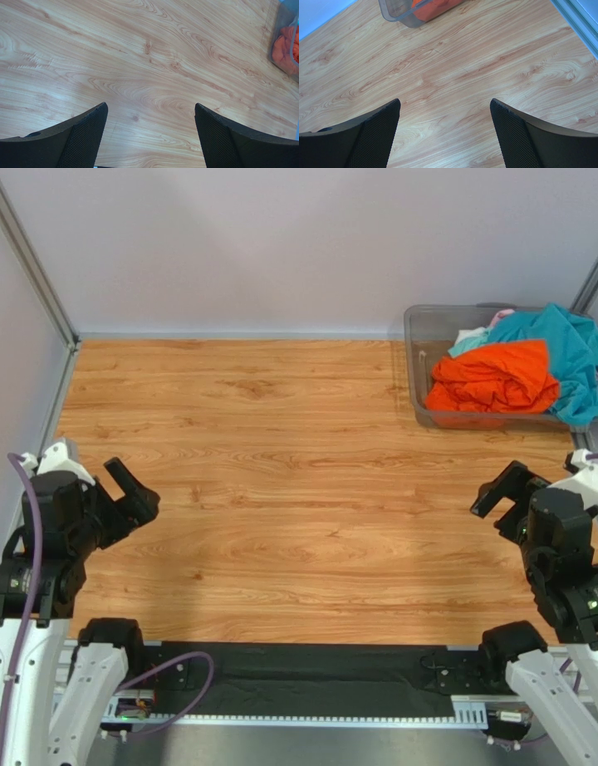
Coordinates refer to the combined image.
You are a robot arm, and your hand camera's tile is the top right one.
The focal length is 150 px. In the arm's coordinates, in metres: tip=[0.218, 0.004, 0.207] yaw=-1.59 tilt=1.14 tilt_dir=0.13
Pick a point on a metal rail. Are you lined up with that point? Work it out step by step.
Metal rail: pixel (576, 21)
Spot straight below the gripper: (475, 111)
Gap right in the picture ≈ 0.212 m
Gap up in the picture ≈ 0.174 m
Picture right, in the arm's axes = (cos(yaw), sin(yaw)) = (cos(-1.59), sin(-1.59)) = (-0.019, -1.000)
Picture up, in the arm's axes = (-sin(yaw), cos(yaw)) = (1.000, -0.019)
Move = gap right * picture right + gap up * picture up = 0.212 * (-0.019, -1.000) + 0.174 * (1.000, -0.019) = (0.170, -0.215) m
New position = tip + move = (0.218, 0.004) + (0.170, -0.215) = (0.388, -0.211) m
Length of the move = sqrt(0.170^2 + (-0.215)^2) = 0.274 m
Lined up (within 0.02 m)? 0.274 >= 0.02, so no
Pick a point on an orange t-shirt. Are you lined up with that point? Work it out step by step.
Orange t-shirt: pixel (434, 7)
Spot straight below the gripper: (475, 111)
Gap right in the picture ≈ -0.084 m
Gap up in the picture ≈ 0.254 m
Picture right, in the arm's axes = (cos(yaw), sin(yaw)) = (cos(-1.59), sin(-1.59)) = (-0.019, -1.000)
Picture up, in the arm's axes = (-sin(yaw), cos(yaw)) = (1.000, -0.019)
Move = gap right * picture right + gap up * picture up = -0.084 * (-0.019, -1.000) + 0.254 * (1.000, -0.019) = (0.256, 0.079) m
New position = tip + move = (0.218, 0.004) + (0.256, 0.079) = (0.474, 0.083) m
Length of the move = sqrt(0.256^2 + 0.079^2) = 0.268 m
Lined up (within 0.02 m)? 0.268 >= 0.02, so no
